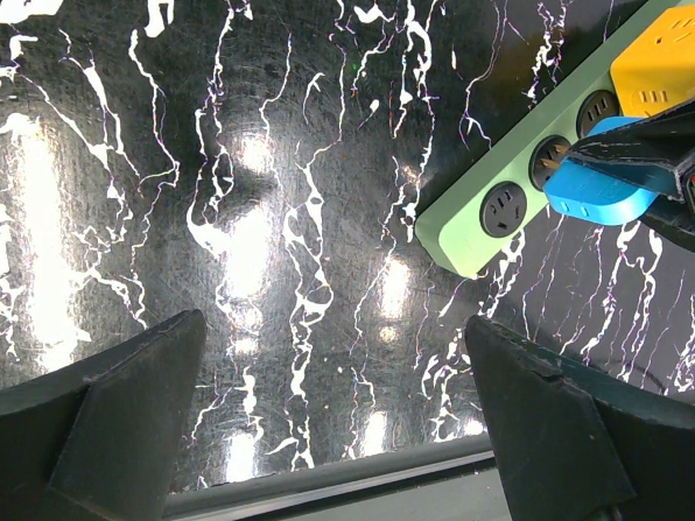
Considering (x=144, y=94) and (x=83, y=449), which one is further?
(x=144, y=94)

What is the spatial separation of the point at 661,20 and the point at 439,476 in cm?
37.5

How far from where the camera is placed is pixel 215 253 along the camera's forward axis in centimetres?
25.8

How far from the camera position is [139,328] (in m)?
0.254

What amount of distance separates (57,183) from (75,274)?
0.155 ft

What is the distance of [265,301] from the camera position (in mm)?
279

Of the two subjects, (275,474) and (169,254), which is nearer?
(169,254)

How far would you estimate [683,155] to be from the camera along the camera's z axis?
0.209 m

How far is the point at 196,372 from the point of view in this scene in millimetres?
139

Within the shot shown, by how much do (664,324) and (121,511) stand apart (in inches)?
20.42

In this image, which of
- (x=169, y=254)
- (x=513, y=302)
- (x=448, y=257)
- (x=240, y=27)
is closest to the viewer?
(x=240, y=27)

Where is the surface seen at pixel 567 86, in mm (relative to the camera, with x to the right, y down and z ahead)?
(147, -116, 305)

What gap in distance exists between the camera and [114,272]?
0.786 ft

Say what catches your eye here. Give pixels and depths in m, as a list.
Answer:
- green power strip (451, 233): 0.282 m

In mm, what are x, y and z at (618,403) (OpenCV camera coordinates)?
(46, 24, 77)

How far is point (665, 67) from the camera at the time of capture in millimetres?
260

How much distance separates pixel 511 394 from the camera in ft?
0.370

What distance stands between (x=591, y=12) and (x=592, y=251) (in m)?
0.181
